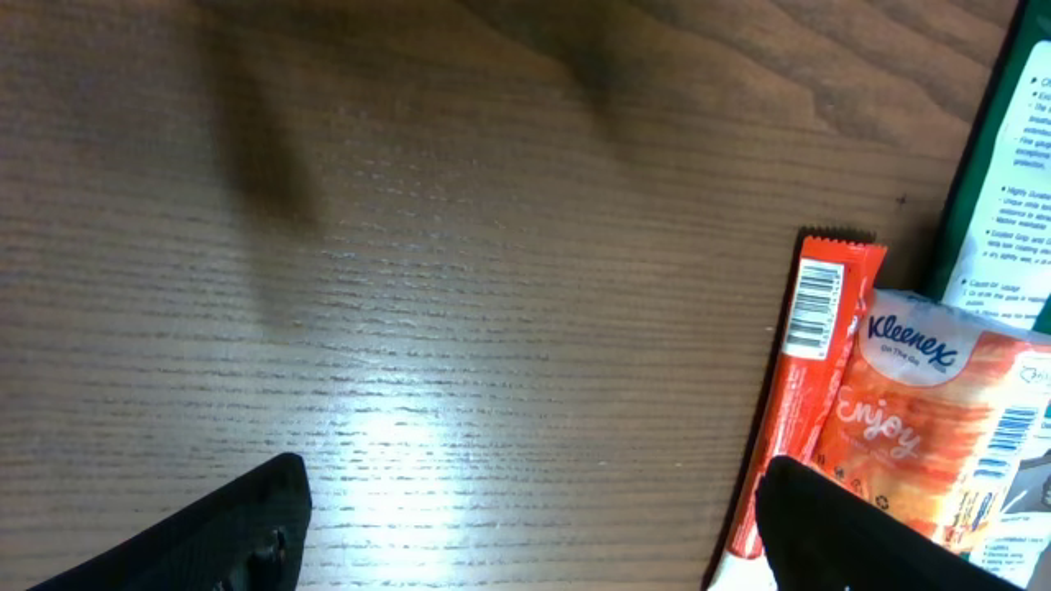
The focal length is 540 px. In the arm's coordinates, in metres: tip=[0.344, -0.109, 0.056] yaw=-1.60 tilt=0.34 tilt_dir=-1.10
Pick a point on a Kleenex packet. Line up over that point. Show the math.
Kleenex packet: pixel (920, 429)
Spot straight below the gripper: (458, 347)
Error right in the image ≈ 0.142 m
Error up in the image ≈ -0.030 m
Image right, in the arm's axes = (cos(yaw), sin(yaw)) = (cos(-1.60), sin(-1.60)) = (-0.029, -1.000)
Image up, in the arm's axes = (-sin(yaw), cos(yaw)) = (1.000, -0.029)
Move = error right · image right + error up · image up = 0.142 · (-0.029, -1.000) + (-0.030) · (1.000, -0.029) = (-0.034, -0.141) m
New position = tip + move = (0.344, -0.109) + (-0.034, -0.141) = (0.310, -0.250) m
Distance to move = √((-0.034)² + (-0.141)²) = 0.145 m
Lined up to begin with (within 0.02 m)? 0.145 ≥ 0.02, so no
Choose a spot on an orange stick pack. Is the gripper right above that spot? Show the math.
Orange stick pack: pixel (805, 412)
Spot straight below the gripper: (458, 347)
Error right in the image ≈ 0.121 m
Error up in the image ≈ -0.034 m
Image right, in the arm's axes = (cos(yaw), sin(yaw)) = (cos(-1.60), sin(-1.60)) = (-0.029, -1.000)
Image up, in the arm's axes = (-sin(yaw), cos(yaw)) = (1.000, -0.029)
Move = error right · image right + error up · image up = 0.121 · (-0.029, -1.000) + (-0.034) · (1.000, -0.029) = (-0.038, -0.120) m
New position = tip + move = (0.344, -0.109) + (-0.038, -0.120) = (0.306, -0.229) m
Distance to move = √((-0.038)² + (-0.120)²) = 0.126 m
Lined up (within 0.02 m)? 0.126 ≥ 0.02, so no
